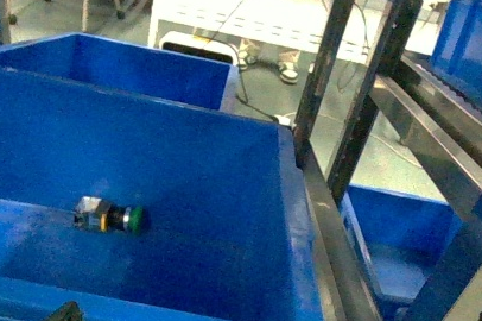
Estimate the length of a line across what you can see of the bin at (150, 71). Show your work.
Physical span ≈ 35.9 cm
Edge pixels: (14, 44), (235, 89)
Span in the image = √((235 - 14)² + (89 - 44)²) = 226 px
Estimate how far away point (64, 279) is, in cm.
50.5
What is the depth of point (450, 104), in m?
0.691
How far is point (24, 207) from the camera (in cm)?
59.8
